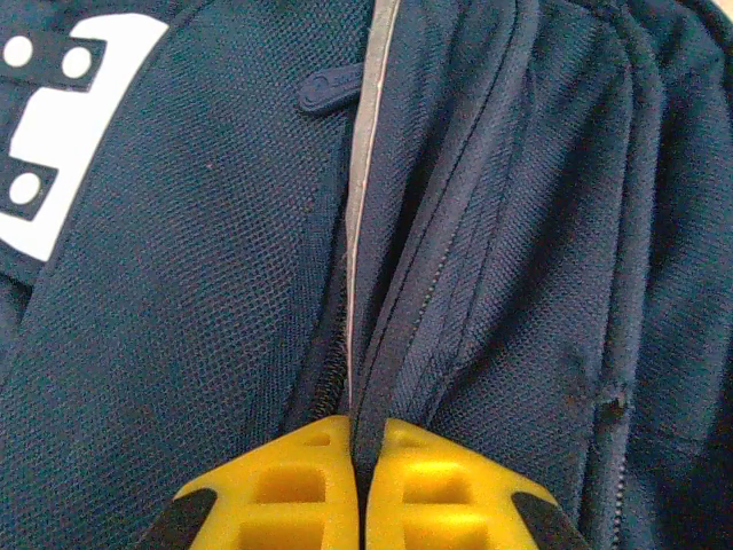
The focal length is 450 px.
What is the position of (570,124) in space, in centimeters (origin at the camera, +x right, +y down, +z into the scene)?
(5.3, -3.9, 11.2)

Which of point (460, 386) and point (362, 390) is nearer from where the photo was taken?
point (362, 390)

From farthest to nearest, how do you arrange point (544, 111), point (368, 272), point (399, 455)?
point (544, 111) → point (368, 272) → point (399, 455)

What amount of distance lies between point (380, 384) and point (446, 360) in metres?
0.026

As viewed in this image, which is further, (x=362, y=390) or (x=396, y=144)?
(x=396, y=144)

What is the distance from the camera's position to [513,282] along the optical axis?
104 millimetres

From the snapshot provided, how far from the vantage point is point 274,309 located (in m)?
0.112

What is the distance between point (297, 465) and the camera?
0.072 m

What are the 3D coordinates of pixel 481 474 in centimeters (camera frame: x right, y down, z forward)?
(1.9, 3.0, 6.8)

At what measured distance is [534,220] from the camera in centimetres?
10.7

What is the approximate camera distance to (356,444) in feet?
0.247

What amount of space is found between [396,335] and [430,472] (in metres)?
0.023

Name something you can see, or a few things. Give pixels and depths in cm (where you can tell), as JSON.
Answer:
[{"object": "zip", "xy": [331, 376], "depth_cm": 10.7}, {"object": "backpack", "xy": [206, 287]}]

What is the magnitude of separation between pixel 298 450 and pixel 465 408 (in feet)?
0.129

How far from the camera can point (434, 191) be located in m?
0.090

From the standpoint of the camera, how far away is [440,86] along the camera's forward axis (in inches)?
4.27

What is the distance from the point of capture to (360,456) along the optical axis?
73mm

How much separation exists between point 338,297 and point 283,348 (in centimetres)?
1.8
